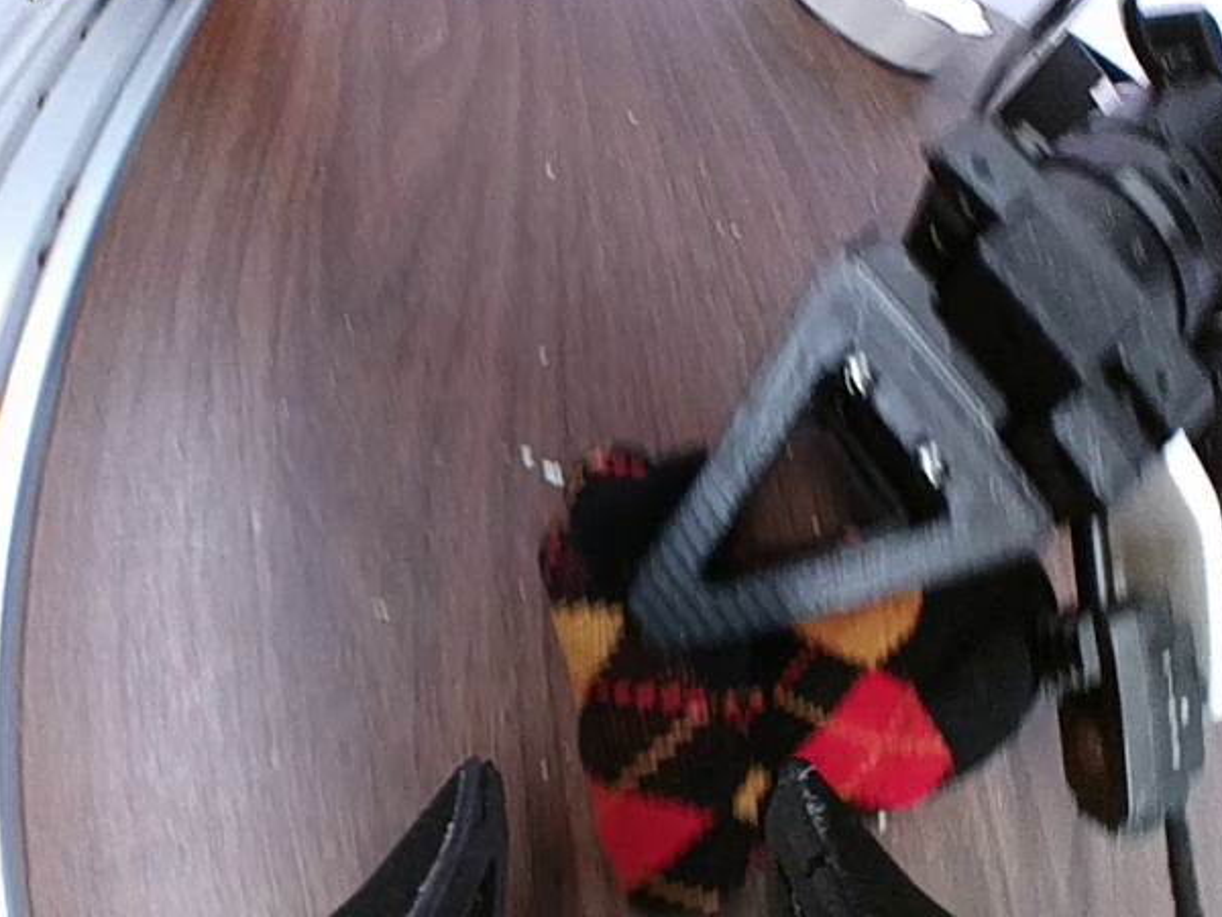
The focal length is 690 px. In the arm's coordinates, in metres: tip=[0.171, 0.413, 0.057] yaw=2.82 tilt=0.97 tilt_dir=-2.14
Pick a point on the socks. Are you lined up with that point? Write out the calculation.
Socks: pixel (740, 734)
Where the gripper would land, going straight down: (562, 790)
Error right in the picture ≈ 0.030 m
Error up in the picture ≈ 0.011 m
Picture right, in the arm's axes = (cos(yaw), sin(yaw)) = (cos(2.82), sin(2.82)) = (-0.949, 0.316)
Picture up, in the arm's axes = (-sin(yaw), cos(yaw)) = (-0.316, -0.949)
Move = error right × picture right + error up × picture up = 0.030 × (-0.949, 0.316) + 0.011 × (-0.316, -0.949) = (-0.032, -0.001) m
Goal = tip + move = (0.171, 0.413) + (-0.032, -0.001) = (0.139, 0.412) m
Length of the move = √((-0.032)² + (-0.001)²) = 0.032 m
Lined up (within 0.02 m)? 0.032 ≥ 0.02, so no
